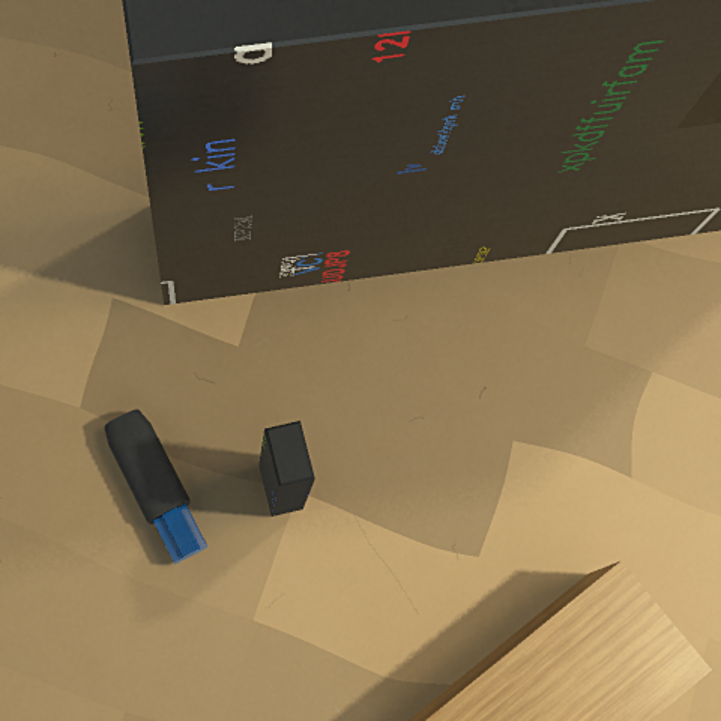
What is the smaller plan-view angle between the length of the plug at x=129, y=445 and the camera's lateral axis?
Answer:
61°
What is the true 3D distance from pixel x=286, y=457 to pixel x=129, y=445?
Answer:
6.8 centimetres
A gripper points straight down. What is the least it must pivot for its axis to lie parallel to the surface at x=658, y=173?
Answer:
0°
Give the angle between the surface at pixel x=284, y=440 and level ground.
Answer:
0°
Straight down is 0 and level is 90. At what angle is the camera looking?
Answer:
16°
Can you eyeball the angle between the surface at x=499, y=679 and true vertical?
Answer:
90°
